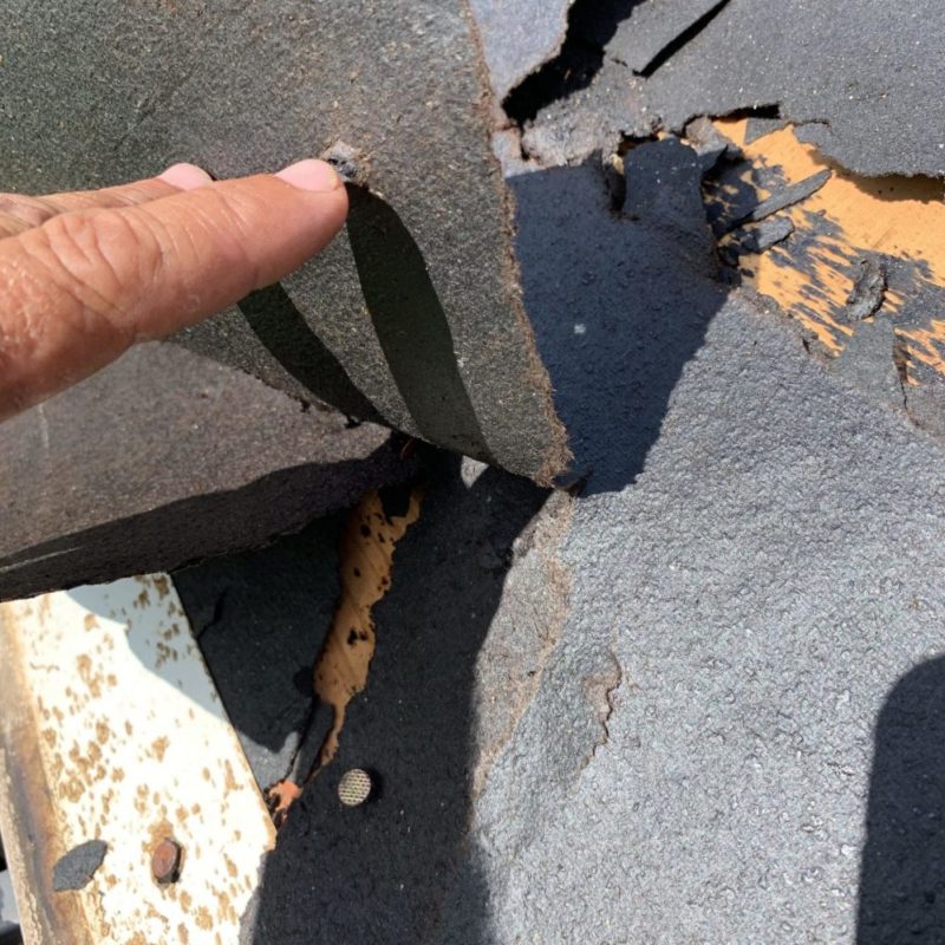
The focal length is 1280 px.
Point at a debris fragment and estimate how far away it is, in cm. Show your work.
Pixel: (786, 197)
Edges: (735, 223), (831, 173)
Size in pixels = √((831 - 735)² + (223 - 173)²) = 108 px
Real size ≈ 3.2 cm
Distance = focal length · real size / size in pixels = 1280 · 3.2 / 108 = 37.9 cm
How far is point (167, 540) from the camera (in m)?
0.362
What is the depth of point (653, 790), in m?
0.339
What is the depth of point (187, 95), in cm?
33.3
